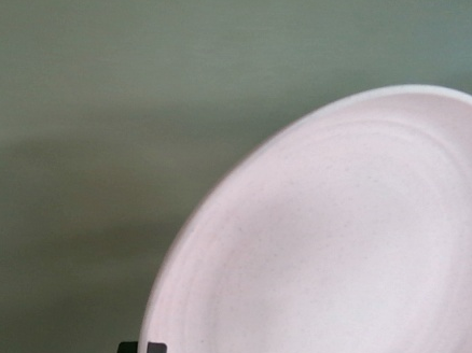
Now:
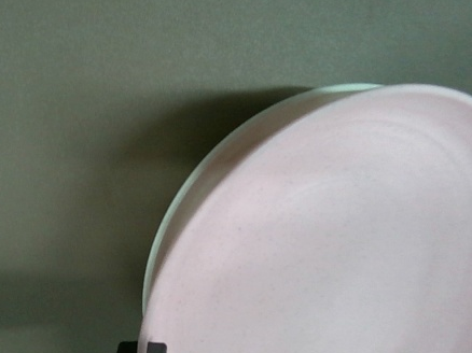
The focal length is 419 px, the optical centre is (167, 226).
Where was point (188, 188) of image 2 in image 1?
hidden
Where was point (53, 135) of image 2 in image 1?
[226, 163]
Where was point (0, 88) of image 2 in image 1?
[204, 145]
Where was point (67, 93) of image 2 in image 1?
[232, 142]
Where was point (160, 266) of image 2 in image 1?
moved
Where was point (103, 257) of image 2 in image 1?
hidden
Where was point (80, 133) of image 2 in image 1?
[238, 161]
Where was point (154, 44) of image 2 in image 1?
[267, 112]
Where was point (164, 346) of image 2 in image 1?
on the gripper
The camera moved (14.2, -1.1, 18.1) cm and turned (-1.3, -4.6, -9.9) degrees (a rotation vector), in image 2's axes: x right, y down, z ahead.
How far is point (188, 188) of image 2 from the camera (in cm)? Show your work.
In image 1: hidden, so can't triangulate
Estimated depth: about 17.8 cm
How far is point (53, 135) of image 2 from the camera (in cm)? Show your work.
In image 1: (226, 163)
Lens distortion: small
Without the rotation = (226, 163) rotated by (1.3, 4.6, 9.9) degrees = (272, 166)
Disparity in x = 272 - 53 = 219 px
Pixels from centre = 272 - 167 = 105 px
Depth = (focal length * move right - pixels from centre * move ahead) / disparity = (419 * 14.2 - 105 * 18.1) / 219 = (5949.8 - 1900.5) / 219 = 4049.3 / 219 = 18.5 cm
